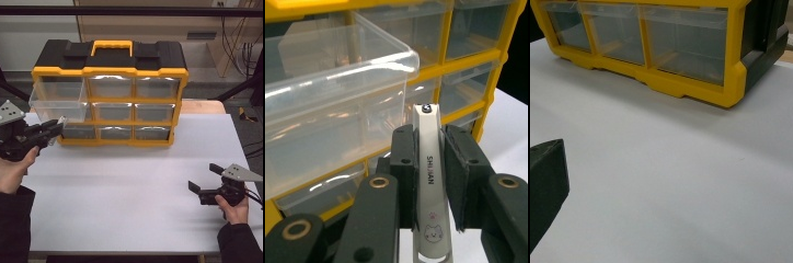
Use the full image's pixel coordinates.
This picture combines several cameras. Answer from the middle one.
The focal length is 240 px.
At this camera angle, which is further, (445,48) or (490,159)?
(490,159)

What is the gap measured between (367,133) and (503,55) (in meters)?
0.294

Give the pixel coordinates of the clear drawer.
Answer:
(298, 104)

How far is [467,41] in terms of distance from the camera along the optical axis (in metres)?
0.321

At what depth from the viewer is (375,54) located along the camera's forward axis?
0.188m

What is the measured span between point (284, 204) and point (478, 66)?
1.057ft

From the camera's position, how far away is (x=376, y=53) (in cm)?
18.5

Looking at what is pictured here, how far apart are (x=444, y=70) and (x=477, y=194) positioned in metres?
0.264

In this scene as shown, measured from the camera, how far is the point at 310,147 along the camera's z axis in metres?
0.159

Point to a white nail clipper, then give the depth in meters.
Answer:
[428, 180], 0.086 meters

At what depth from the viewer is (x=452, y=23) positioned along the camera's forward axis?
0.286m

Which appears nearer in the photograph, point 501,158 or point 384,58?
point 384,58

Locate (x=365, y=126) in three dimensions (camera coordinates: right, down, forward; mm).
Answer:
(-23, -4, 175)

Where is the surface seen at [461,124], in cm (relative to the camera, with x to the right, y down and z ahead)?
(11.4, -1.2, 41.3)

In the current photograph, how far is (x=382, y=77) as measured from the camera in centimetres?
14.0

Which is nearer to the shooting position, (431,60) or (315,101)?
(315,101)

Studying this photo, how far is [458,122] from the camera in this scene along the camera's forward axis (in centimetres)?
40.8

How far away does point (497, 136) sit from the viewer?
0.536m

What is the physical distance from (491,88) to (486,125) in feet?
0.575
